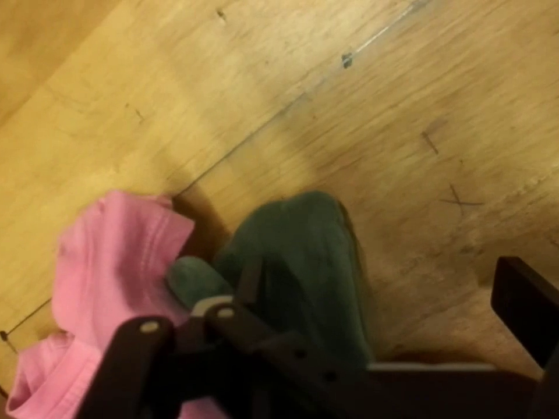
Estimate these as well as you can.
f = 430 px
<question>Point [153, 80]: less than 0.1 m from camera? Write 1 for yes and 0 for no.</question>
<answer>0</answer>
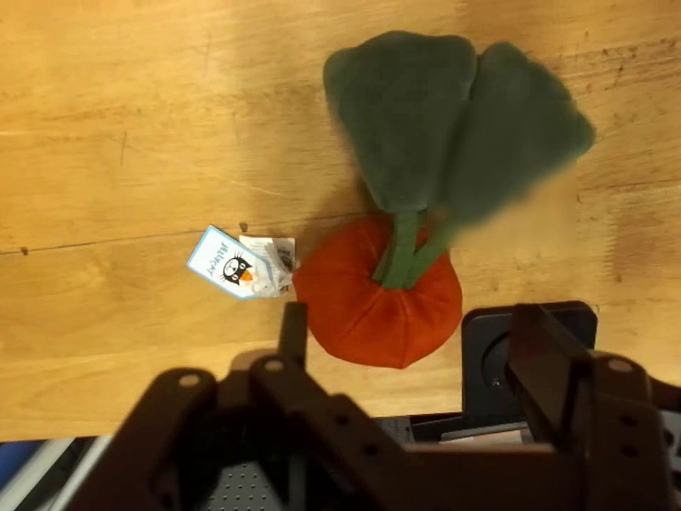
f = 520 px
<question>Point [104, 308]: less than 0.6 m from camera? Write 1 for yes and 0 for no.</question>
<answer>1</answer>
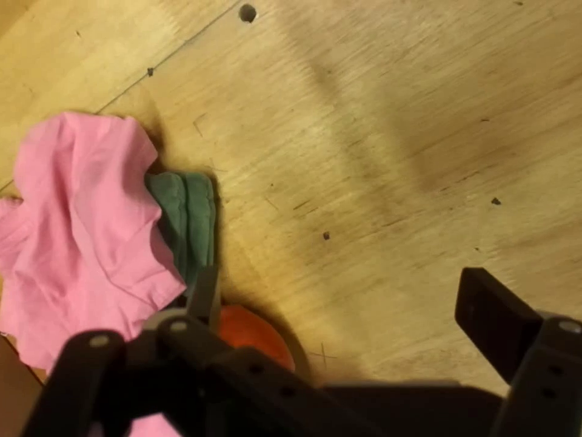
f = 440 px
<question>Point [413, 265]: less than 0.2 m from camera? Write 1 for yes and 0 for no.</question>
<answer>0</answer>
